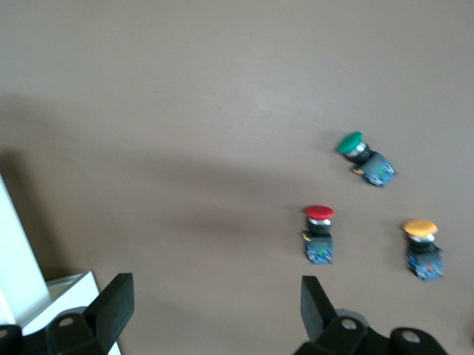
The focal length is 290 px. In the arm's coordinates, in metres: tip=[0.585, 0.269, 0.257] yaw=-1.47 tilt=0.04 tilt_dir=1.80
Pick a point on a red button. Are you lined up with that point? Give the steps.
Red button: at (316, 212)
Spot straight below the gripper: (237, 198)
Offset right in the image ≈ 0.111 m
Offset up in the image ≈ -0.018 m
Image right, in the arm's axes = (cos(yaw), sin(yaw)) = (cos(-1.47), sin(-1.47)) = (0.101, -0.995)
Image up, in the arm's axes = (-sin(yaw), cos(yaw)) = (0.995, 0.101)
Move = offset right * image right + offset up * image up = 0.111 * (0.101, -0.995) + (-0.018) * (0.995, 0.101) = (-0.007, -0.112) m
Goal = tip + move = (0.585, 0.269) + (-0.007, -0.112) = (0.578, 0.157) m
Distance to move = sqrt((-0.007)^2 + (-0.112)^2) = 0.112 m
Lined up (within 0.02 m)? 0.112 >= 0.02, so no
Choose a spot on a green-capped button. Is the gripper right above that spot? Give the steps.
Green-capped button: at (352, 140)
Spot straight below the gripper: (237, 198)
Offset right in the image ≈ 0.155 m
Offset up in the image ≈ 0.082 m
Image right, in the arm's axes = (cos(yaw), sin(yaw)) = (cos(-1.47), sin(-1.47)) = (0.101, -0.995)
Image up, in the arm's axes = (-sin(yaw), cos(yaw)) = (0.995, 0.101)
Move = offset right * image right + offset up * image up = 0.155 * (0.101, -0.995) + 0.082 * (0.995, 0.101) = (0.097, -0.146) m
Goal = tip + move = (0.585, 0.269) + (0.097, -0.146) = (0.682, 0.123) m
Distance to move = sqrt(0.097^2 + (-0.146)^2) = 0.175 m
Lined up (within 0.02 m)? 0.175 >= 0.02, so no
